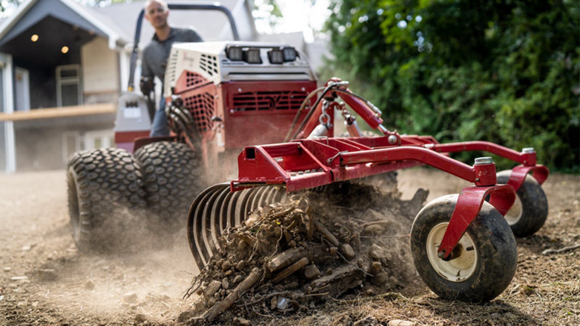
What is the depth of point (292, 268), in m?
3.031
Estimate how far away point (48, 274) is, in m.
4.203
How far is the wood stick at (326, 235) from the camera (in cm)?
332.6
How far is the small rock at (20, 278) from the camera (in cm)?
412.1
